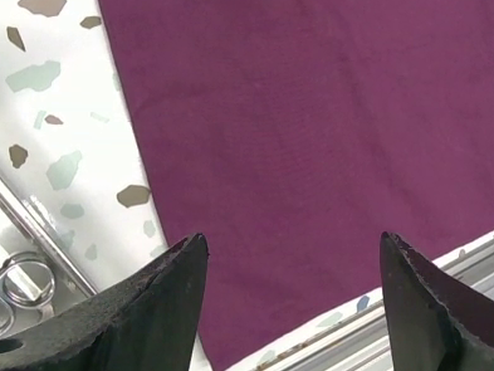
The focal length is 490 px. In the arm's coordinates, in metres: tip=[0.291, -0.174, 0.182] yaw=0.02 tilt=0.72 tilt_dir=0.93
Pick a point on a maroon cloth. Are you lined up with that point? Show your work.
Maroon cloth: at (331, 92)
Spot straight below the gripper: (168, 124)
Error right in the image ≈ 0.111 m
Error up in the image ≈ 0.010 m
Image right, in the arm's axes = (cos(yaw), sin(yaw)) = (cos(0.02), sin(0.02)) = (1.000, 0.020)
Image up, in the arm's axes = (-sin(yaw), cos(yaw)) = (-0.020, 1.000)
Move = error right * image right + error up * image up = 0.111 * (1.000, 0.020) + 0.010 * (-0.020, 1.000) = (0.111, 0.012) m
Goal = tip + move = (0.291, -0.174) + (0.111, 0.012) = (0.402, -0.162) m
Length of the move = sqrt(0.111^2 + 0.012^2) = 0.112 m
Lined up (within 0.02 m)? 0.112 >= 0.02, so no
